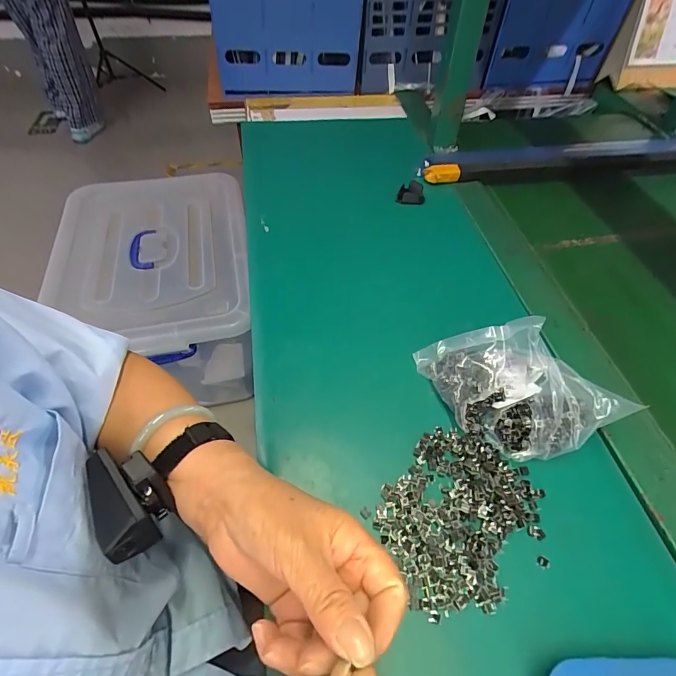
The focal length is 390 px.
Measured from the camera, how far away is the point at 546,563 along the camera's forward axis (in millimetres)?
283

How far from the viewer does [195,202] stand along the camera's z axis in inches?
43.57

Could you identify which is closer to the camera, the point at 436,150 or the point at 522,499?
the point at 522,499

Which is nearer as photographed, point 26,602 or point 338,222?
point 26,602

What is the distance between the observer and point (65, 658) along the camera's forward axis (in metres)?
0.19

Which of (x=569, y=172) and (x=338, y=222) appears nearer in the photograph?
(x=569, y=172)

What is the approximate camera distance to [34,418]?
9.13 inches

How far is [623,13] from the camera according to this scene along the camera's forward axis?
76.3cm

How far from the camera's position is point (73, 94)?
1.90 metres

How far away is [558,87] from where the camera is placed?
850 mm

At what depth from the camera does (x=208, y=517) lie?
23.6 centimetres

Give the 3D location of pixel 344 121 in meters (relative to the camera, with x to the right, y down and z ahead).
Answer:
(0.012, -0.397, 0.713)

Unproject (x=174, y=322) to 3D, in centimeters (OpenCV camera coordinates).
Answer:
(-35.2, -3.3, 83.7)

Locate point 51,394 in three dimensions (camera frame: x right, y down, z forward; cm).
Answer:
(-18.3, 3.6, 24.8)

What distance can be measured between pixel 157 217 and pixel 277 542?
1086 millimetres

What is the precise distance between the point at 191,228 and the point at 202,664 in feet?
3.23

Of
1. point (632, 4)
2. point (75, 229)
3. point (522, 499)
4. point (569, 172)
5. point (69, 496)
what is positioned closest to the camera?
point (69, 496)

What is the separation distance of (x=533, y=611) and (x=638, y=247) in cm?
49.9

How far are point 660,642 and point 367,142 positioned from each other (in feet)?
2.58

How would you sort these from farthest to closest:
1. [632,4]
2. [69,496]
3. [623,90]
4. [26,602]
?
[623,90] → [632,4] → [69,496] → [26,602]

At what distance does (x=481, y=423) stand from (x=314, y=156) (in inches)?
25.74

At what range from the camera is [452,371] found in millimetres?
354

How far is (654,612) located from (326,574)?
0.825 feet
